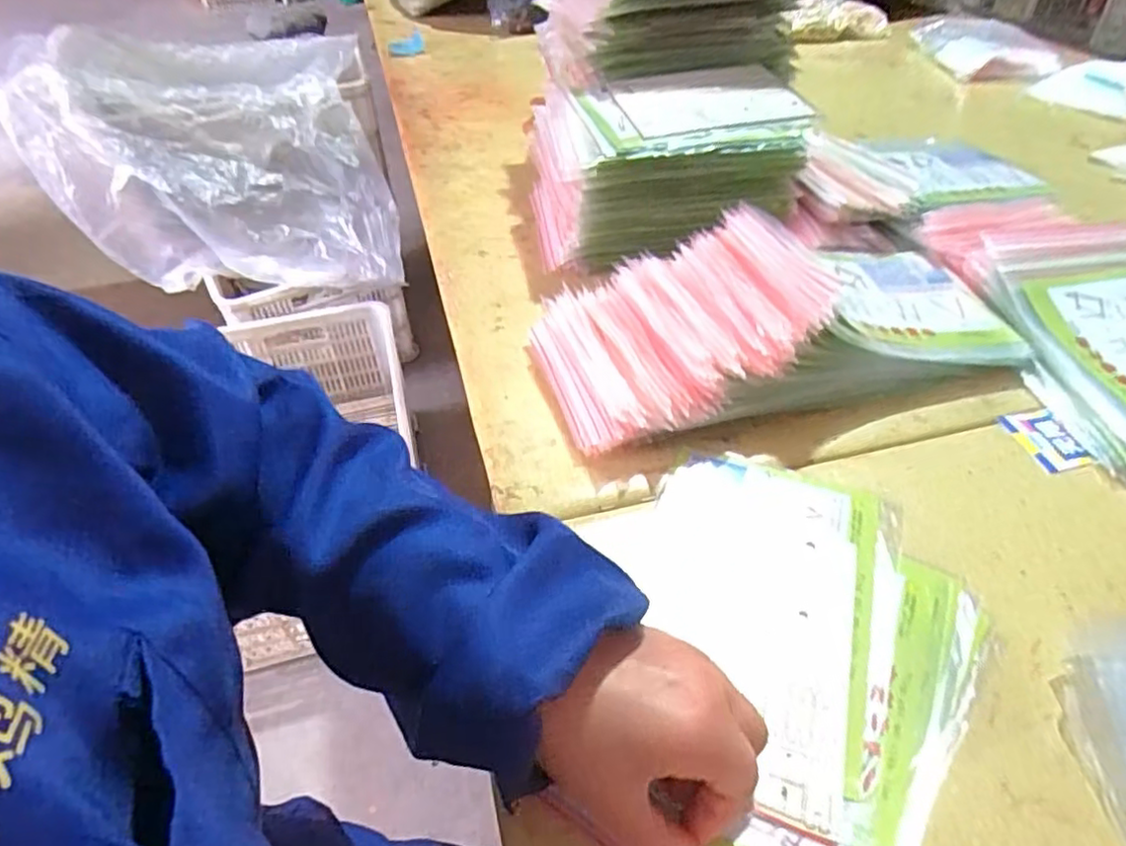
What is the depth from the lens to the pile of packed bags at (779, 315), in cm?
55.8
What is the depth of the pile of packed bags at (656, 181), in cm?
71.0
